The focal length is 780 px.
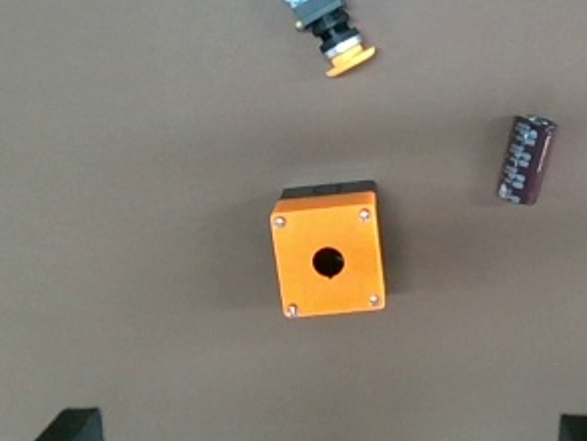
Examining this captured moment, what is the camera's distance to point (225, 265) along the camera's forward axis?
0.62m

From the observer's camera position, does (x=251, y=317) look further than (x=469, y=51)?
Yes

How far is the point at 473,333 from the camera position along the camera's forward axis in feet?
2.02

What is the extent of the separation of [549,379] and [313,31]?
337mm

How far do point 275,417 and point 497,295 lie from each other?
0.21 meters

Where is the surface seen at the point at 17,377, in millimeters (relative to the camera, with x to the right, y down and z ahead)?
(-222, 126, 674)

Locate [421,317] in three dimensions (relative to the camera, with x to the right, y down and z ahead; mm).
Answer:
(102, 76, 616)

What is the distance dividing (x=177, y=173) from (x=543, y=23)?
29.4cm

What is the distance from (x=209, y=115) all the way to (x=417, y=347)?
245 millimetres

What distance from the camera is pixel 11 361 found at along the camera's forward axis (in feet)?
2.20

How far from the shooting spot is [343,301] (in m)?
0.55

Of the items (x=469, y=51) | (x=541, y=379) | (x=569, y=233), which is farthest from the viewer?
(x=541, y=379)

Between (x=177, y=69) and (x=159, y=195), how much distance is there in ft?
0.32

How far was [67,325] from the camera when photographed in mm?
654

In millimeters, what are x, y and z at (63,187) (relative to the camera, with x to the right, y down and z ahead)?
(-173, -27, 615)

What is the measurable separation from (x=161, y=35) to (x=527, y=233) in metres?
0.31

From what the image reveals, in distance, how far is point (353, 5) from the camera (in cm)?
54.3

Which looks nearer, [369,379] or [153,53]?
[153,53]

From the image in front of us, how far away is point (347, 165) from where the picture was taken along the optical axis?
58.2cm

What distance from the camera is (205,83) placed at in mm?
575

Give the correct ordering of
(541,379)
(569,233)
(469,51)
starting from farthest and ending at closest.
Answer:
(541,379)
(569,233)
(469,51)

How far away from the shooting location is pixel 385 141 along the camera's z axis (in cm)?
57.3

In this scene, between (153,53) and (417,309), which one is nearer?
(153,53)
